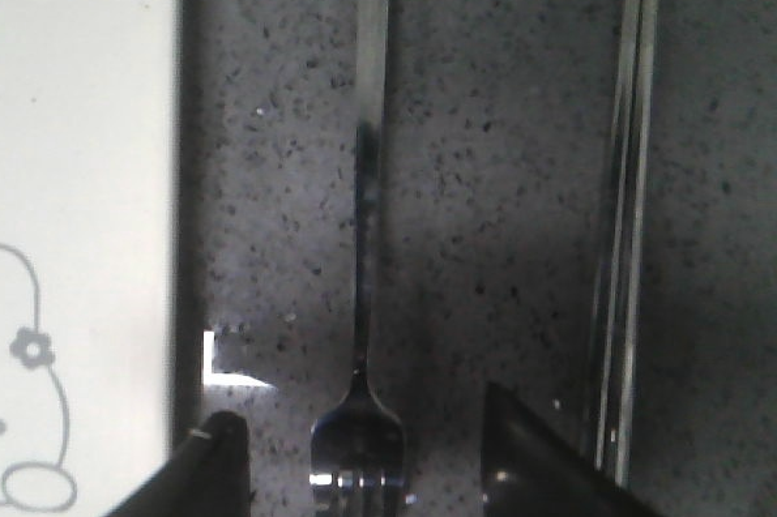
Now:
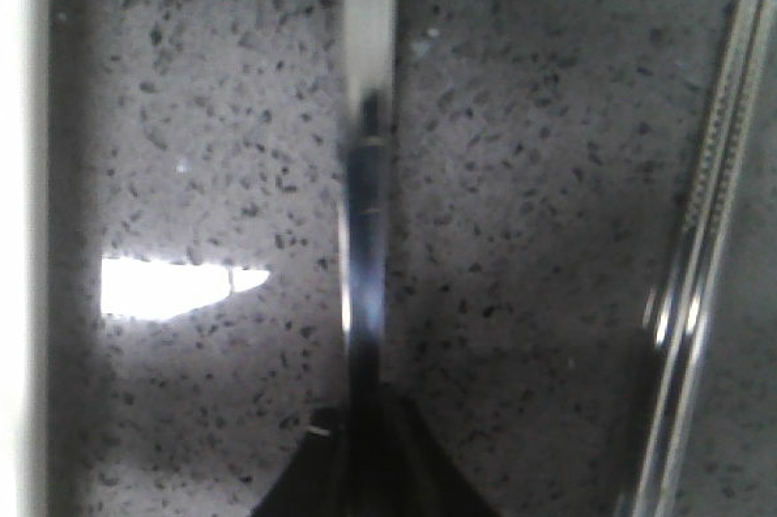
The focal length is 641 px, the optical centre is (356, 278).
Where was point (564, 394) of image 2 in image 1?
[549, 188]
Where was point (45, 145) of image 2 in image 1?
[177, 27]
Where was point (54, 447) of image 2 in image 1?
[182, 250]
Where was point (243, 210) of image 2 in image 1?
[307, 67]
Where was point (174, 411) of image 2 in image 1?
[265, 219]
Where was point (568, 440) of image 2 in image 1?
[556, 225]
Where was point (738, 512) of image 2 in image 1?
[700, 277]
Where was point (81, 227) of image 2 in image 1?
[199, 87]
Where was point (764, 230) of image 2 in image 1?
[683, 50]
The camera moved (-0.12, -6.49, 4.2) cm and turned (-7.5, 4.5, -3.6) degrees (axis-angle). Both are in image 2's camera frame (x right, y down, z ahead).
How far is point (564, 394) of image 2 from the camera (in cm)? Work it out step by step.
Match in image 1: (549, 188)
Lens distortion: small
Corrected for the turn = (549, 188) rotated by (7.5, -4.5, 3.6) degrees = (507, 114)
Parallax in y = 114 - 394 = -280 px
Pixels from centre = 114 - 278 = -164 px
Depth = (focal length * move down - pixels from centre * move ahead) / parallax = (641 * (-6.49) - (-164) * 4.2) / (-280) = (-4160.09 - (-688.8)) / (-280) = -3471.29 / (-280) = 12.4 cm
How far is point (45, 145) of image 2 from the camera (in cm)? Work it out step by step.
Match in image 1: (177, 27)
Lens distortion: small
Corrected for the turn = (177, 27) rotated by (7.5, -4.5, 3.6) degrees = (128, -98)
Parallax in y = -98 - 145 = -243 px
Pixels from centre = -98 - 278 = -376 px
Depth = (focal length * move down - pixels from centre * move ahead) / parallax = (641 * (-6.49) - (-376) * 4.2) / (-243) = (-4160.09 - (-1579.2)) / (-243) = -2580.89 / (-243) = 10.6 cm
